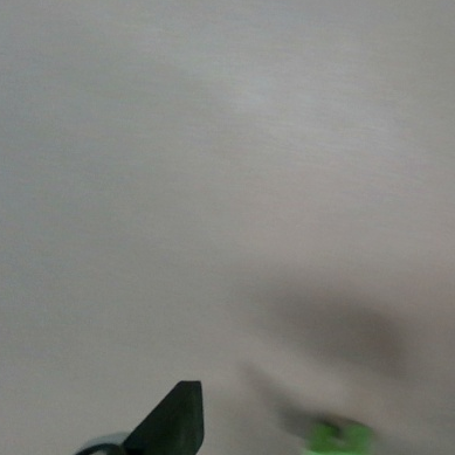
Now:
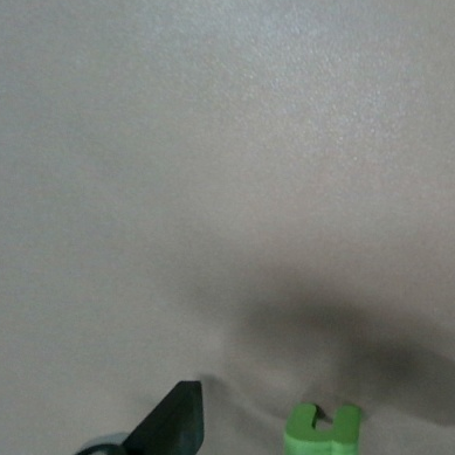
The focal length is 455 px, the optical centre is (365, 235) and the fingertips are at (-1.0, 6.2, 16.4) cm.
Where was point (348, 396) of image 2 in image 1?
[359, 410]
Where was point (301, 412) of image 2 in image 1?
[316, 427]
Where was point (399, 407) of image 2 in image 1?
[408, 418]
